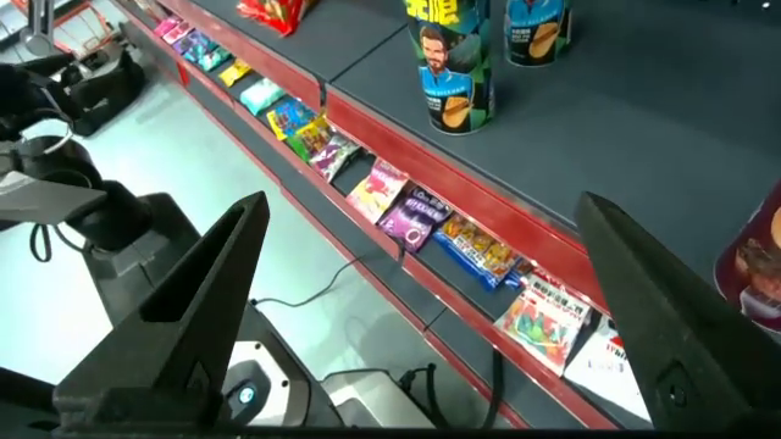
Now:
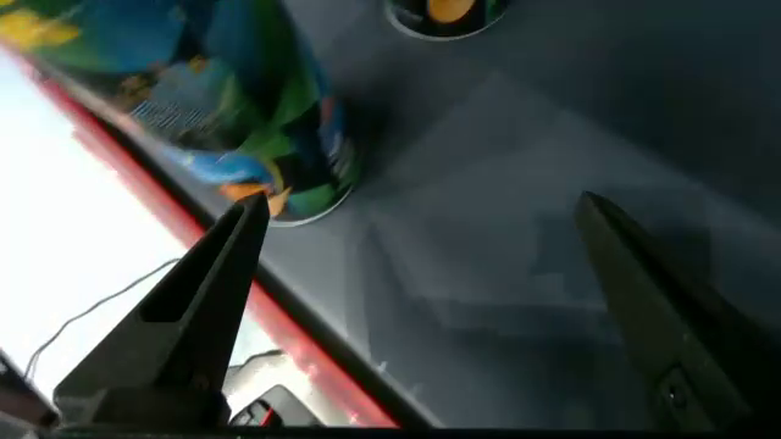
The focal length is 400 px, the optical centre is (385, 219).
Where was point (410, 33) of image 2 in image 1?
[517, 65]
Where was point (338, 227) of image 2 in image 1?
[485, 135]
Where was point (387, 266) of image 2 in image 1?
[509, 147]
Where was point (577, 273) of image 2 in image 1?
[598, 146]
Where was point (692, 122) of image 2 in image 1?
[652, 92]
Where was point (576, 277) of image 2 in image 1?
[597, 147]
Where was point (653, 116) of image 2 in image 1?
[633, 91]
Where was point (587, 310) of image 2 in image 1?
[603, 158]
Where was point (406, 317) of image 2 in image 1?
[519, 164]
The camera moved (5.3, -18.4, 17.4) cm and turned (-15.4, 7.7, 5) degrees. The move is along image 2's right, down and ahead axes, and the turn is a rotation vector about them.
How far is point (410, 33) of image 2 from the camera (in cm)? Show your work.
Same point in image 1: (517, 65)
Lens distortion: small
Without the rotation = (517, 65) rotated by (15.4, -7.7, -5) degrees = (455, -78)
Disparity in y = -78 − 33 = -111 px
Pixels from centre = -78 − 219 = -297 px
Depth = (focal length × move down − pixels from centre × move ahead) ÷ disparity = (400 × (-18.4) − (-297) × 17.4) ÷ (-111) = (-7360 − (-5167.8)) ÷ (-111) = -2192.2 ÷ (-111) = 19.7 cm
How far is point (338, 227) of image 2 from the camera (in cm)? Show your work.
Same point in image 1: (485, 135)
Lens distortion: small
Without the rotation = (485, 135) rotated by (15.4, -7.7, -5) degrees = (423, 10)
Disparity in y = 10 − 227 = -217 px
Pixels from centre = 10 − 219 = -209 px
Depth = (focal length × move down − pixels from centre × move ahead) ÷ disparity = (400 × (-18.4) − (-209) × 17.4) ÷ (-217) = (-7360 − (-3636.6)) ÷ (-217) = -3723.4 ÷ (-217) = 17.2 cm
